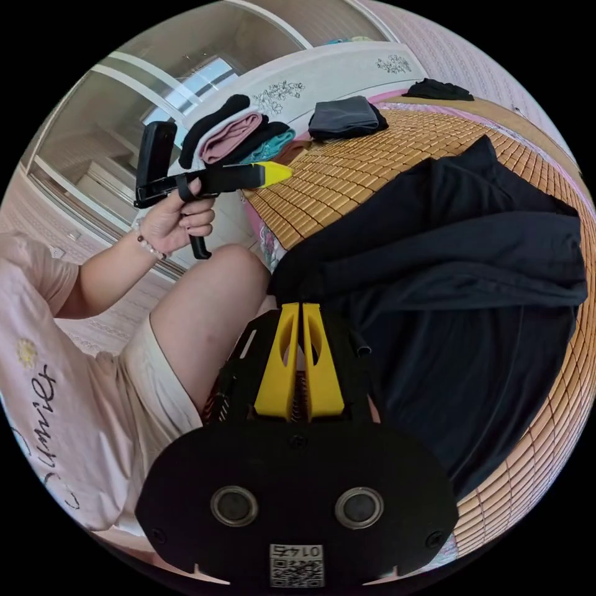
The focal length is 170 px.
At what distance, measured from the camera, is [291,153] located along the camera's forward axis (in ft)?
1.747

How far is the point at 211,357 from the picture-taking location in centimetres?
31.0

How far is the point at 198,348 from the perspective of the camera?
30.0 centimetres

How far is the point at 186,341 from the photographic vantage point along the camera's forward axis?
11.54 inches

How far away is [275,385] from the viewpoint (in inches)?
2.60

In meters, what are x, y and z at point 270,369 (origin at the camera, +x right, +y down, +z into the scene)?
(-0.012, 0.029, 0.073)

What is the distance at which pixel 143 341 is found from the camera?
0.276m

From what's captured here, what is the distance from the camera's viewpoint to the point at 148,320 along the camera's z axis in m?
0.297

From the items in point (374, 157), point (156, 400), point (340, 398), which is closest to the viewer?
point (340, 398)

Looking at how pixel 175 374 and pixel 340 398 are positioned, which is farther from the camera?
pixel 175 374

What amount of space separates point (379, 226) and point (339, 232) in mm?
69

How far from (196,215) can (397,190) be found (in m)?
0.337

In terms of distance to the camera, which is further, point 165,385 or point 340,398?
point 165,385

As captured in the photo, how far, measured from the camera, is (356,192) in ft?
1.018

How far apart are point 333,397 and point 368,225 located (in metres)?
0.280

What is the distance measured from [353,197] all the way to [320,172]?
21.0 cm

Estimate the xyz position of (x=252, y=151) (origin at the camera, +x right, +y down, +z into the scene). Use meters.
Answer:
(-0.166, -0.549, 0.473)

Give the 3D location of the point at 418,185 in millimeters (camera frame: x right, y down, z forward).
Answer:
(222, -220, 233)

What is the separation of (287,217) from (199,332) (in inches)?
13.04

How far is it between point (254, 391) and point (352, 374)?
0.137 feet

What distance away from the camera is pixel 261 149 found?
472 millimetres

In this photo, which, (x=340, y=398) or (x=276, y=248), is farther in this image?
(x=276, y=248)

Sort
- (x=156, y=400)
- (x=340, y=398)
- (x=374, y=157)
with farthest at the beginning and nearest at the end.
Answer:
(x=374, y=157) → (x=156, y=400) → (x=340, y=398)
